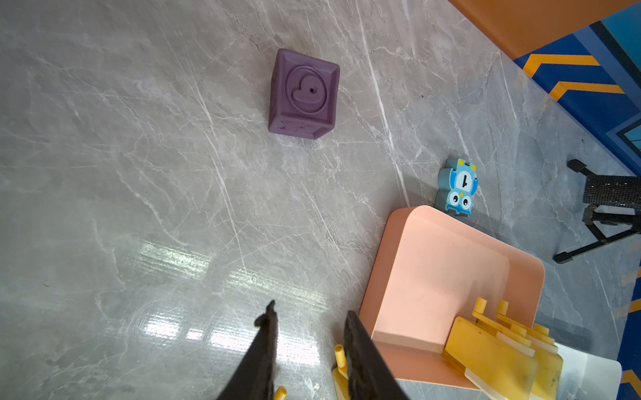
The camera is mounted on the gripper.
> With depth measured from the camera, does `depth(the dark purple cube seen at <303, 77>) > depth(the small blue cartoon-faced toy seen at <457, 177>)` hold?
No.
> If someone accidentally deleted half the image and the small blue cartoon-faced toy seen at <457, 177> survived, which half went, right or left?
Left.
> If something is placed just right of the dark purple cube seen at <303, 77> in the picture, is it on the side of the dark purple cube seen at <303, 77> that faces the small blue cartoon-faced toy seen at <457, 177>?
Yes.
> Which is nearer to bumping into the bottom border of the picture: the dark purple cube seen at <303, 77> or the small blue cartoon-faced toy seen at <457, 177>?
The small blue cartoon-faced toy.
